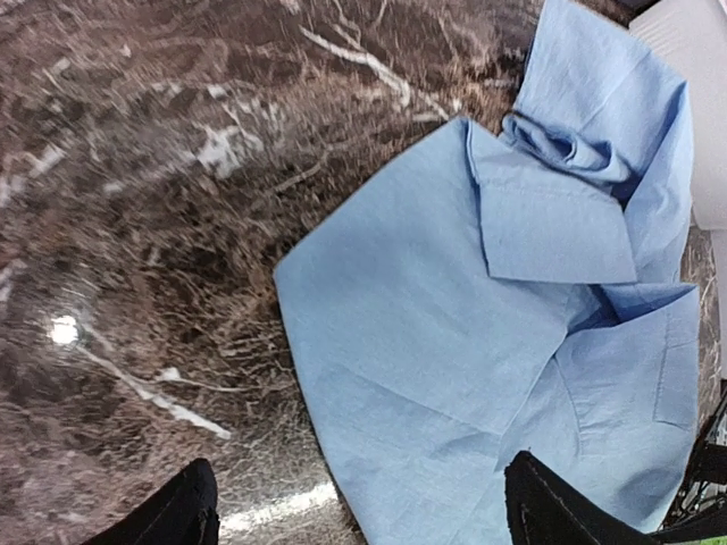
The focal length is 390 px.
<question>Tell me how far into the scene the point at (x=676, y=397) sits, measured from the camera.
a: 9.6 cm
b: 16.0 cm
c: 5.7 cm
d: 26.8 cm</question>
<answer>b</answer>
<question>how far the point at (x=340, y=401) from the point at (x=82, y=199)
a: 15.9 cm
b: 7.2 cm
c: 1.5 cm
d: 3.3 cm</question>
<answer>a</answer>
<question>Checking: how far is the point at (x=369, y=463) from my camera right now?
a: 8.8 cm
b: 36.6 cm
c: 17.9 cm
d: 74.9 cm</question>
<answer>c</answer>
<question>Depth reading at the point at (x=131, y=354)?
a: 11.2 cm
b: 8.0 cm
c: 5.7 cm
d: 15.8 cm</question>
<answer>d</answer>
